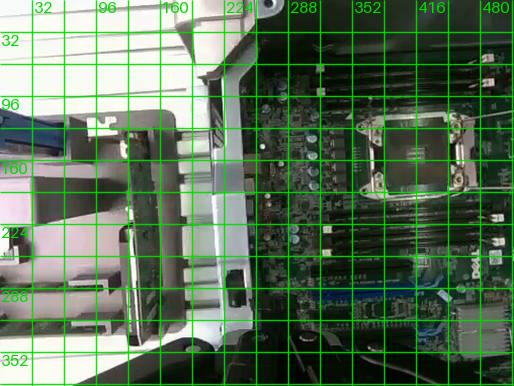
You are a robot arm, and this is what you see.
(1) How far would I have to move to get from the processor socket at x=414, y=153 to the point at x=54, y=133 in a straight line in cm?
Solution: ~30.3 cm.
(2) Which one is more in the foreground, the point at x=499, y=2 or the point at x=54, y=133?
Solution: The point at x=499, y=2.
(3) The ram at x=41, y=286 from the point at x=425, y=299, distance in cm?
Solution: ~34.9 cm.
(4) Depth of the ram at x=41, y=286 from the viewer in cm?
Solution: ~36.0 cm.
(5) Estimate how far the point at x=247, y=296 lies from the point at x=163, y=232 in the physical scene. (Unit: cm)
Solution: ~18.4 cm.
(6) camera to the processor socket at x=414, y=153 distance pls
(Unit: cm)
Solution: ~35.1 cm.
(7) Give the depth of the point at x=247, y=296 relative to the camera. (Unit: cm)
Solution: ~20.7 cm.
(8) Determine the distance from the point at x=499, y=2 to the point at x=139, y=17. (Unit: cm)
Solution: ~29.2 cm.
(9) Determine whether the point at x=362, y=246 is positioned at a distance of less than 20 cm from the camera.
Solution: No.
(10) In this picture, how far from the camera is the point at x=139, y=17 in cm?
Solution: ~36.7 cm.
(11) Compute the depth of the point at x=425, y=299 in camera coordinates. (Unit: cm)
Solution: ~35.8 cm.
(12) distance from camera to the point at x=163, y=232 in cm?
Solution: ~37.0 cm.
